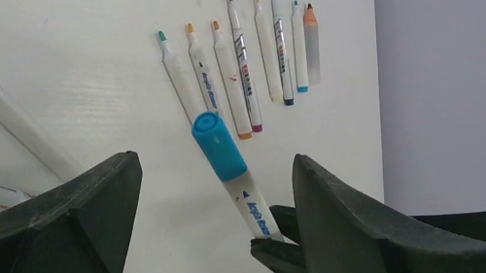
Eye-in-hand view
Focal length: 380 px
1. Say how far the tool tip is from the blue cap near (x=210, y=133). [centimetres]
1.4 cm
